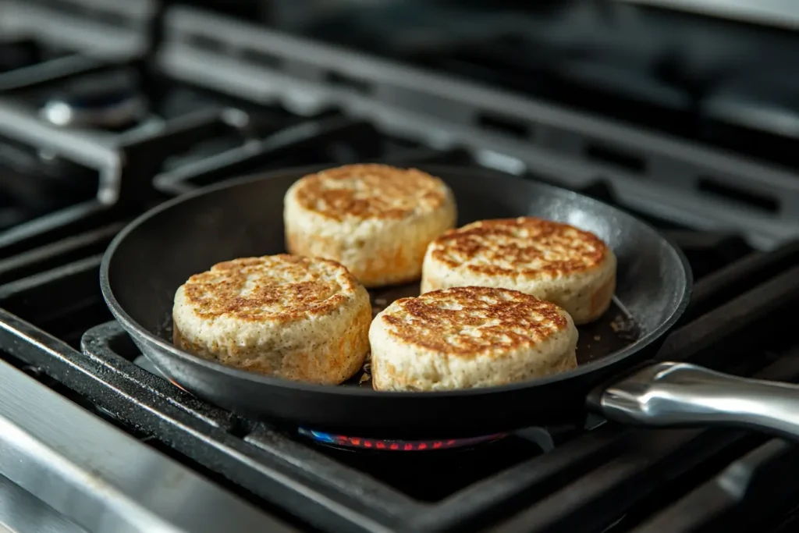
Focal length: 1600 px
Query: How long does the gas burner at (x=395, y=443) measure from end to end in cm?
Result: Approximately 8.9 centimetres
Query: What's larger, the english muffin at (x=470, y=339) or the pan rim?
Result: The pan rim
